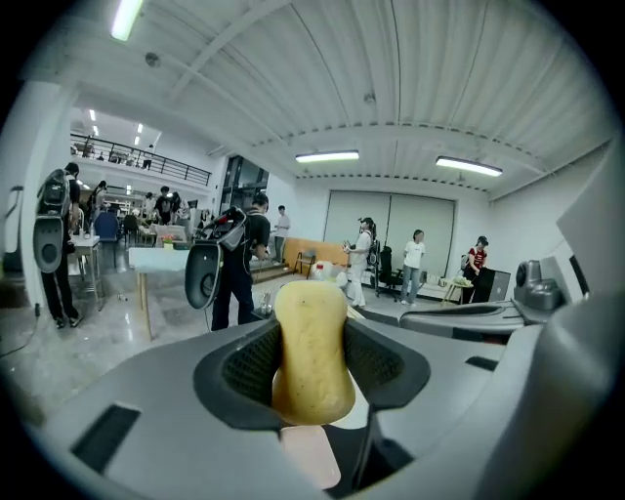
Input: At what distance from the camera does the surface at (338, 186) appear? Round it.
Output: 433 cm
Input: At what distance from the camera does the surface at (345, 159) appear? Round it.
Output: 321 cm
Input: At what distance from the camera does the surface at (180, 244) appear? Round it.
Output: 164 cm
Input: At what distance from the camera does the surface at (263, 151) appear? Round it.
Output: 308 cm
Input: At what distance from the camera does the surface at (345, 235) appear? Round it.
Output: 441 cm
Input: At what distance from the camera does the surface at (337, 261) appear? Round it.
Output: 408 cm
